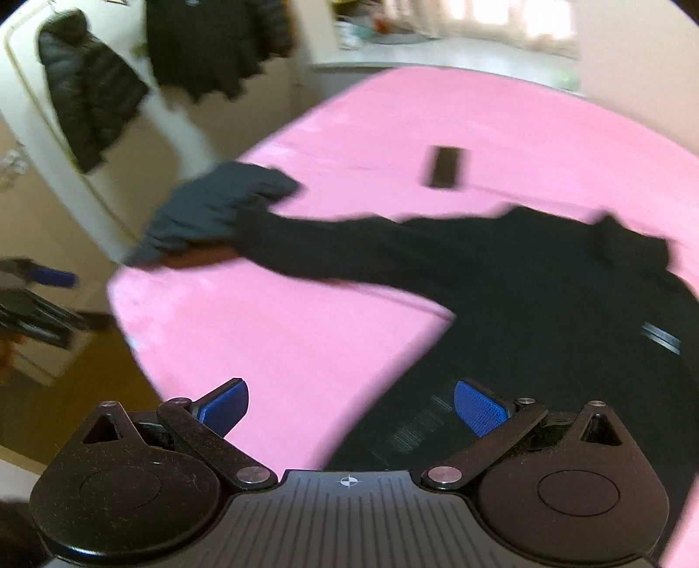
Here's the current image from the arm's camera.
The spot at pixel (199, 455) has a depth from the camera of 6.3 cm.
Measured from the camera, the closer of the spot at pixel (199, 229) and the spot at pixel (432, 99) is the spot at pixel (199, 229).
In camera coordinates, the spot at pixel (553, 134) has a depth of 61.5 cm.
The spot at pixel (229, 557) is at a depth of 3.5 cm.
